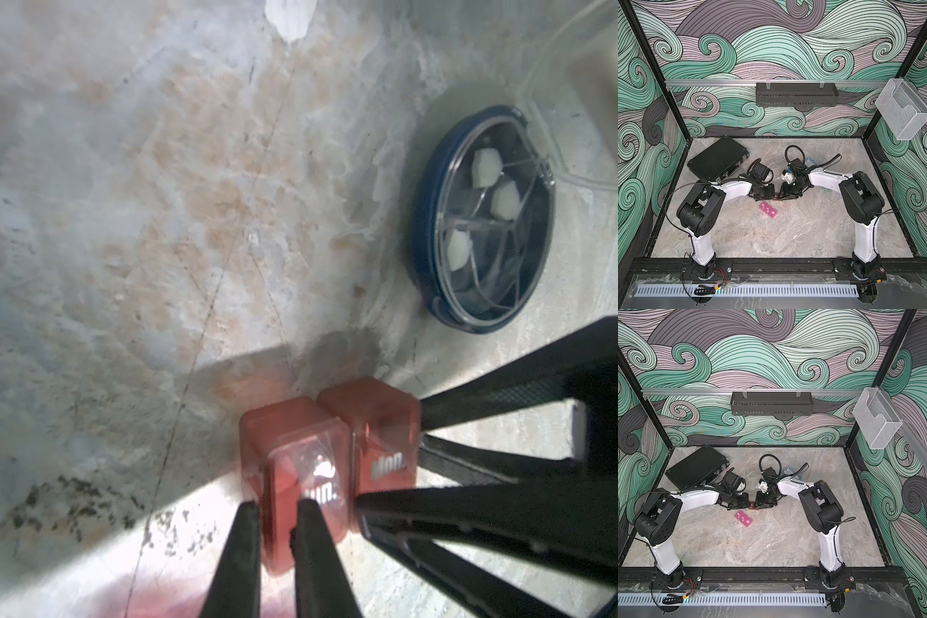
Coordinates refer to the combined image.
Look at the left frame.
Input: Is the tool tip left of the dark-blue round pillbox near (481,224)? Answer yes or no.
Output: Yes.
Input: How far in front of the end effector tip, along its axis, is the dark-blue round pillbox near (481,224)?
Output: Still 68mm.
